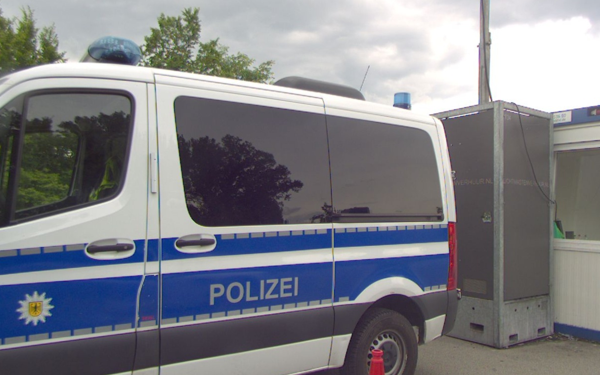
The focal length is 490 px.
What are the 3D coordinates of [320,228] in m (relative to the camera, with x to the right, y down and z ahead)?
(0.14, 0.29, 3.50)

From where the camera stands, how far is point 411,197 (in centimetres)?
410

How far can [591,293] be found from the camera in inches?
233

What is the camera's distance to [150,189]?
2.82 m

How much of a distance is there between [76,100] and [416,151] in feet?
8.62

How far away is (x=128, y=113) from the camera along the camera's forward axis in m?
2.80

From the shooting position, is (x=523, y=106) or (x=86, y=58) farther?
(x=523, y=106)

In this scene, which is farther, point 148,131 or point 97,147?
point 97,147

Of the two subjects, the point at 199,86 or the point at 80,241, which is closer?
the point at 80,241

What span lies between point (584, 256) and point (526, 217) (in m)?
0.86

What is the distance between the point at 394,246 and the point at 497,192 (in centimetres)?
231

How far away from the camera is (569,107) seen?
6240 mm

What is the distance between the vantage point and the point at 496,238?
217 inches

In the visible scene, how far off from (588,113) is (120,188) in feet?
18.8

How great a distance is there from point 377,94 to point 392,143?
1.35 ft

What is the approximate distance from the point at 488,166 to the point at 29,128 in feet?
15.4

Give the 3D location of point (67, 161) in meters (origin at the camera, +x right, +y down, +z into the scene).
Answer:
(-2.00, -0.21, 4.17)

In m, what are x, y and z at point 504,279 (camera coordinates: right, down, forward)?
(2.34, 1.01, 5.57)

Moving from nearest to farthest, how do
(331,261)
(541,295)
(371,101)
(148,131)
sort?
(148,131)
(331,261)
(371,101)
(541,295)

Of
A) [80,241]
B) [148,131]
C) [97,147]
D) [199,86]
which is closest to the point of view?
[80,241]

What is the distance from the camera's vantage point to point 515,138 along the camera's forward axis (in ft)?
19.2

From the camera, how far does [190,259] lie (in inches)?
114

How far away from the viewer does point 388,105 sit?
3979 millimetres
